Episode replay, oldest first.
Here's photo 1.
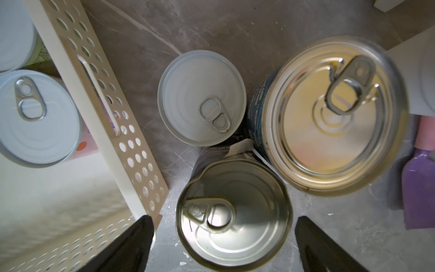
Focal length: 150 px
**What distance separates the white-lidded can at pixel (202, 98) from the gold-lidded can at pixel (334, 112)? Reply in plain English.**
The straight-line distance between the white-lidded can at pixel (202, 98) and the gold-lidded can at pixel (334, 112) is 9.5 cm.

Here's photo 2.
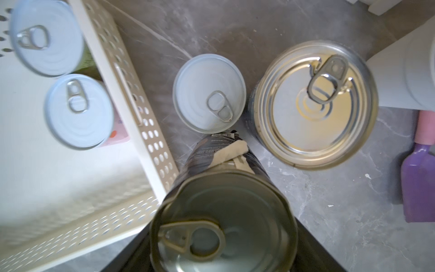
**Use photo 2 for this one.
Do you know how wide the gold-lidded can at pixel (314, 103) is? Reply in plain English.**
Side to side, the width of the gold-lidded can at pixel (314, 103) is about 8.4 cm.

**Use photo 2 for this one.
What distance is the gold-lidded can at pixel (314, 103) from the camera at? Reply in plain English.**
The camera is separated from the gold-lidded can at pixel (314, 103) by 10.7 cm.

